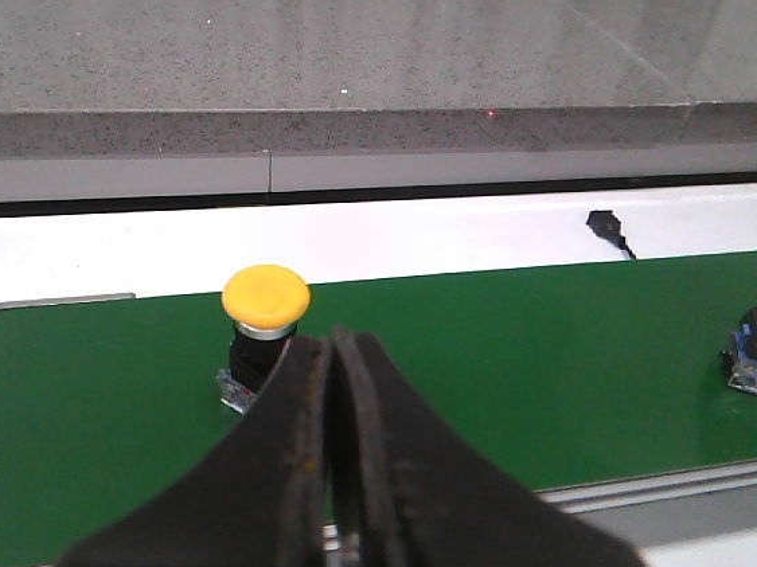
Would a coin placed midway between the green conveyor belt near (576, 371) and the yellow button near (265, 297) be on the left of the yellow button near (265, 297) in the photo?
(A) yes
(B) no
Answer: (B) no
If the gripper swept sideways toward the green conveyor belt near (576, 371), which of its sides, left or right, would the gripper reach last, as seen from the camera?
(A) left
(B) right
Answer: (B) right
